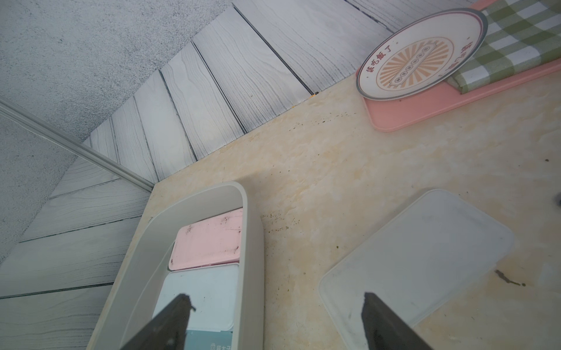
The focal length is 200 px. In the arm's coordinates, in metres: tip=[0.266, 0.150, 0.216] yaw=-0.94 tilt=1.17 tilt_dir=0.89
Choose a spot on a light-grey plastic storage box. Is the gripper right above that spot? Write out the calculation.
Light-grey plastic storage box: at (253, 242)
Spot straight below the gripper: (367, 323)
Error right in the image ≈ -0.134 m
Error up in the image ≈ 0.098 m
Image right, in the arm's axes = (cos(yaw), sin(yaw)) = (cos(-0.94), sin(-0.94)) = (0.590, -0.808)
Image up, in the arm's axes = (-sin(yaw), cos(yaw)) = (0.808, 0.590)
Move = error right * image right + error up * image up = -0.134 * (0.590, -0.808) + 0.098 * (0.808, 0.590) = (0.000, 0.166) m
Target = tip + move = (0.266, 0.150) + (0.000, 0.166) = (0.266, 0.316) m
Length of the move = sqrt(0.000^2 + 0.166^2) = 0.166 m
Lined up (within 0.02 m)? 0.166 >= 0.02, so no
